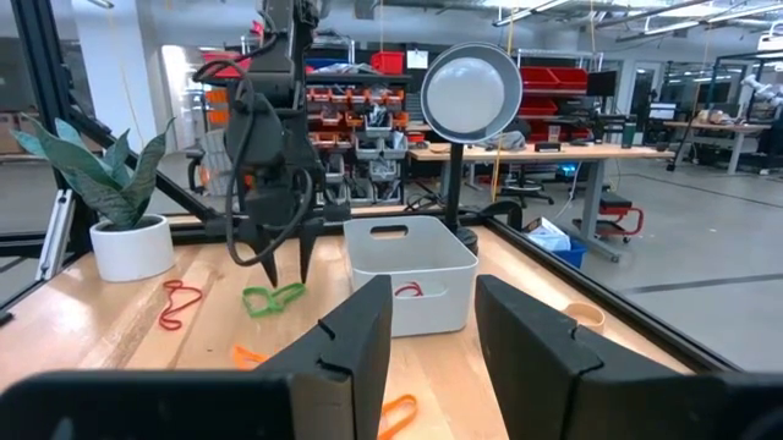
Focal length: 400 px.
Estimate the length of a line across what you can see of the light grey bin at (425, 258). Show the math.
Physical size ≈ 13.2 cm
Opposite edges: (352, 280), (476, 269)
Size in the image = √((476 − 352)² + (280 − 269)²) = 124 px
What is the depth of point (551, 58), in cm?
503.3
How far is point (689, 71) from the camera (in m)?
5.097
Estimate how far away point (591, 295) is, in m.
0.512
